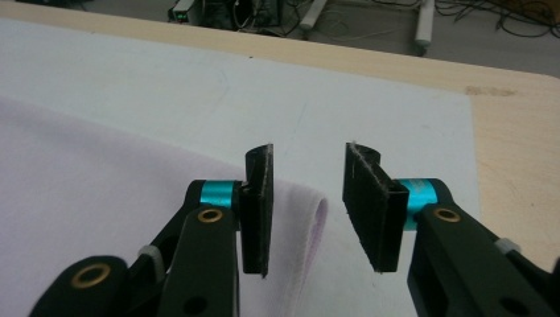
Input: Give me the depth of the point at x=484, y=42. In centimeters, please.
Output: 134.0 centimeters
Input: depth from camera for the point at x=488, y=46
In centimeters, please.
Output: 131.8 centimeters
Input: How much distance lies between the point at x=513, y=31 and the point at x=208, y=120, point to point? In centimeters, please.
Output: 177.7 centimeters
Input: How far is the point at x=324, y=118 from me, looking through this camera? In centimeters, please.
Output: 21.9 centimeters
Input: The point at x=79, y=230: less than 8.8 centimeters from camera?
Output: no
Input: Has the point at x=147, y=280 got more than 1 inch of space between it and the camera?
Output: yes
